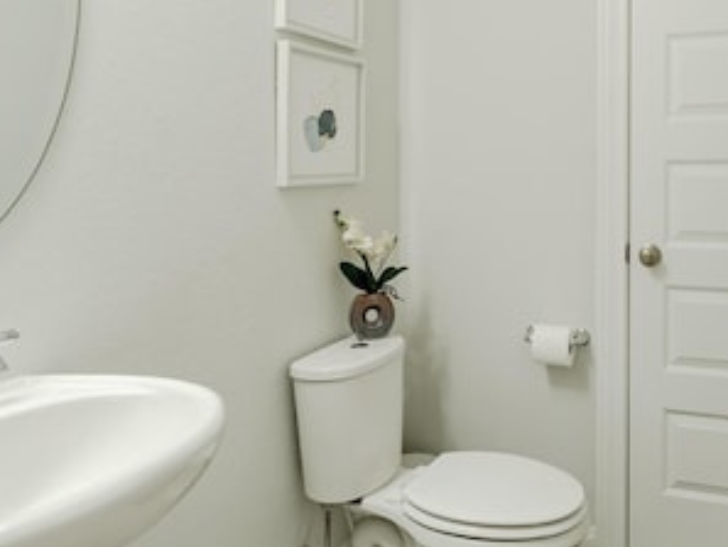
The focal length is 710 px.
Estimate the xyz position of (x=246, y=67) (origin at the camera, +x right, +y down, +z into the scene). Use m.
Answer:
(-0.25, -0.46, 1.66)

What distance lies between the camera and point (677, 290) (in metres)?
1.89

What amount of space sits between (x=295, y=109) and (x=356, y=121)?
282 millimetres

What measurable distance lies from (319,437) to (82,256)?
0.72 meters

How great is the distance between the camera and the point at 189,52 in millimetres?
1520

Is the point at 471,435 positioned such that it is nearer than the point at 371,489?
No

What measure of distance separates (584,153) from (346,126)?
0.68m

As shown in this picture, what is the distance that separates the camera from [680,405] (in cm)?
192

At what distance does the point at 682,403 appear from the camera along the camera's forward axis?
75.6 inches

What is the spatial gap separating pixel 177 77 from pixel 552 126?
41.1 inches

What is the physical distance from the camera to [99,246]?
1.38 meters

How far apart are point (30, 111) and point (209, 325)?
21.0 inches

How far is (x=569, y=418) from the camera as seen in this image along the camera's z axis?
2093mm

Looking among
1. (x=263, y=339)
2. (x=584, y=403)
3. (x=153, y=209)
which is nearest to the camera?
(x=153, y=209)

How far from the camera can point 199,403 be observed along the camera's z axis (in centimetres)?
110

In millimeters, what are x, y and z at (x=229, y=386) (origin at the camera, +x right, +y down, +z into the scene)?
(-270, 238, 1659)

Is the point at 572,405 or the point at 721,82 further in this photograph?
the point at 572,405

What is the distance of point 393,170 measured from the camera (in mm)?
2264

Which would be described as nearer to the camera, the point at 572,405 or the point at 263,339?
the point at 263,339

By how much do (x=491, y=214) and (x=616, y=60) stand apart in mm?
592

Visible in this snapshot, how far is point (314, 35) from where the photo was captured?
1.82 metres

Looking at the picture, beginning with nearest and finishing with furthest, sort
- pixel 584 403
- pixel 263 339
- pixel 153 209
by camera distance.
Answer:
pixel 153 209 < pixel 263 339 < pixel 584 403

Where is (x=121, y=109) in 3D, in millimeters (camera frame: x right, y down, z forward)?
(-418, -301, 1400)
